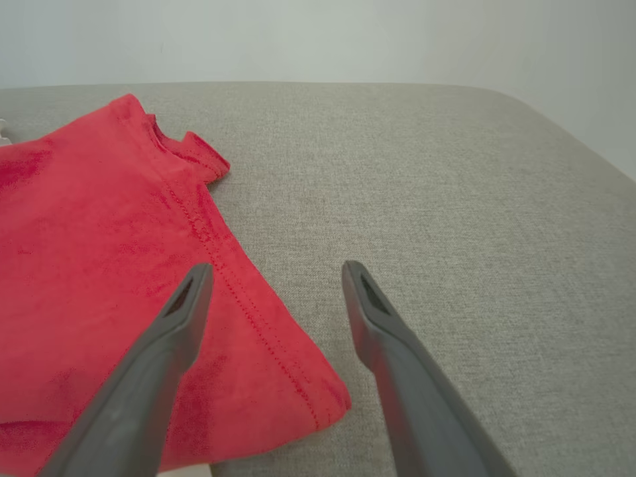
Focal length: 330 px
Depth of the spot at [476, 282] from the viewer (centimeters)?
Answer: Around 17 centimeters.
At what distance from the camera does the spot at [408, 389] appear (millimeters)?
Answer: Around 68 millimeters.
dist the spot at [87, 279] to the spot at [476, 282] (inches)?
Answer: Around 8 inches.
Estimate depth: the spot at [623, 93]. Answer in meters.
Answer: Around 0.65 meters.
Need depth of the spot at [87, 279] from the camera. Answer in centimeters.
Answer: Around 14 centimeters.
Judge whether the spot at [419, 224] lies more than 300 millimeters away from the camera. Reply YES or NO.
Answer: NO.
